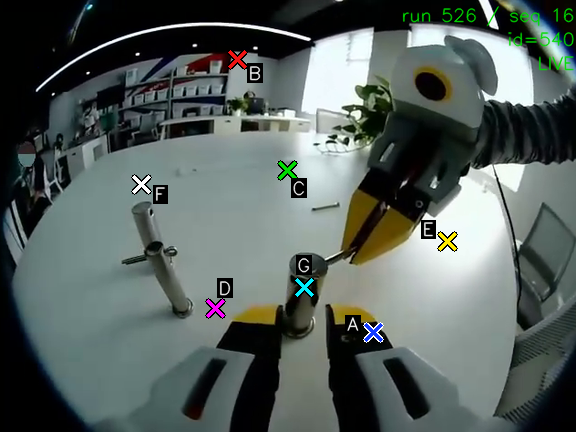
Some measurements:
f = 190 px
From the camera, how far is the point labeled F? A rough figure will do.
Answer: 313 mm
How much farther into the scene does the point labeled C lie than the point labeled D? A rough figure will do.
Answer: 297 mm
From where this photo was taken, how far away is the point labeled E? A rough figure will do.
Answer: 242 mm
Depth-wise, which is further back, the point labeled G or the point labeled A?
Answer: The point labeled G
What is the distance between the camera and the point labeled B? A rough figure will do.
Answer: 3806 mm
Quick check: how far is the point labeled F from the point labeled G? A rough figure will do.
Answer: 397 mm
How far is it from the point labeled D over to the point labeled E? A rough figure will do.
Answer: 344 mm
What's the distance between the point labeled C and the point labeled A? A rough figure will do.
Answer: 395 mm
